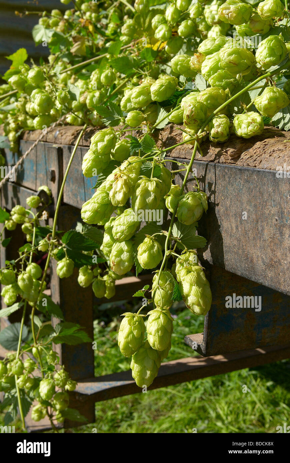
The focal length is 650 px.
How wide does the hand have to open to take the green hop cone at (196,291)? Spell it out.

Twenty-eight millimetres.

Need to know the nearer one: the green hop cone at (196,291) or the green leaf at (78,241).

The green hop cone.

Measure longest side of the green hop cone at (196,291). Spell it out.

Forty-six millimetres.

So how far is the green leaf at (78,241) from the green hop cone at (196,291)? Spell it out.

Three hundred fifty-seven millimetres.

